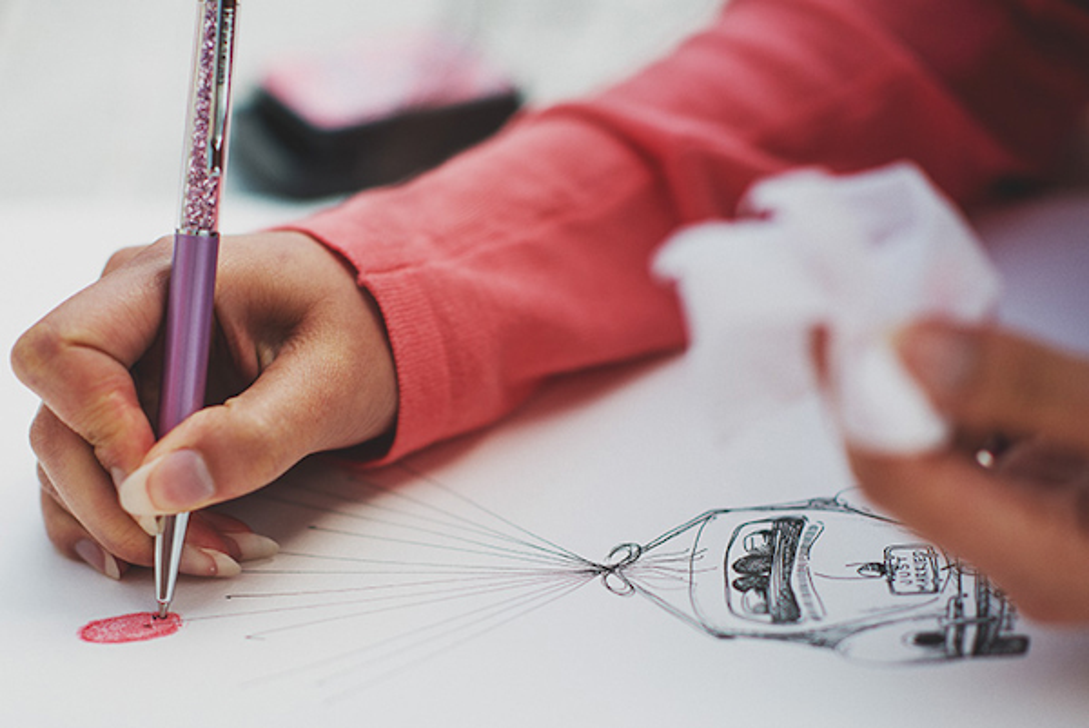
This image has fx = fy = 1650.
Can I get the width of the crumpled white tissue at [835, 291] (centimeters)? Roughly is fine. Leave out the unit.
5

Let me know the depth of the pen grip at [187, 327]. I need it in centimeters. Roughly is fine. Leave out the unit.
32

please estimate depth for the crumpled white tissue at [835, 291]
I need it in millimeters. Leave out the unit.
284

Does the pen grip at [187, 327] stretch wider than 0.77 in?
no

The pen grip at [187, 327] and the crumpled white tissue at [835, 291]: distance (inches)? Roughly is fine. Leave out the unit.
5

